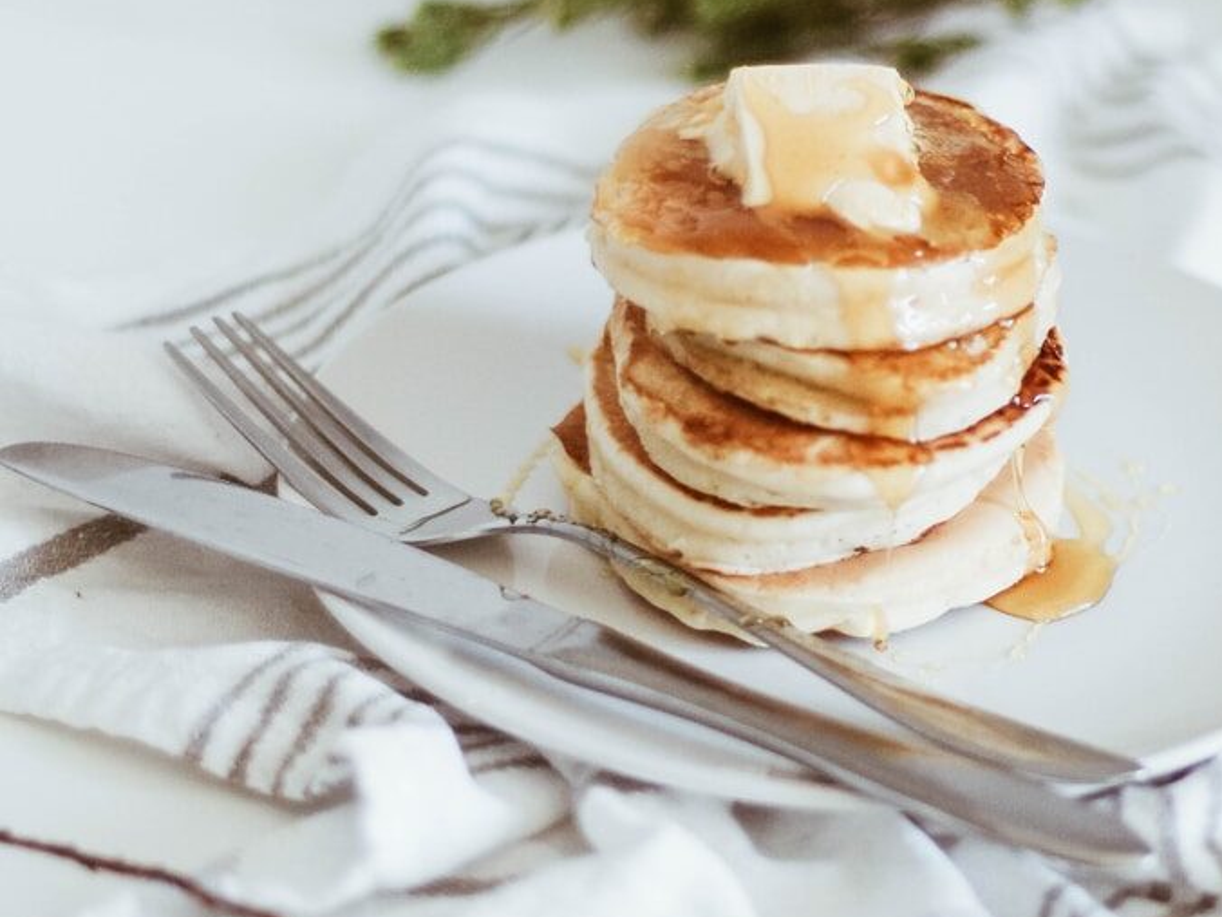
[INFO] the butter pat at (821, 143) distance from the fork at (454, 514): 100 mm
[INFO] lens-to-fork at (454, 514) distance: 635 mm
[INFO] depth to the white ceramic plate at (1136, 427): 684 mm
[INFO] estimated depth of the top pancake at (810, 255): 592 mm
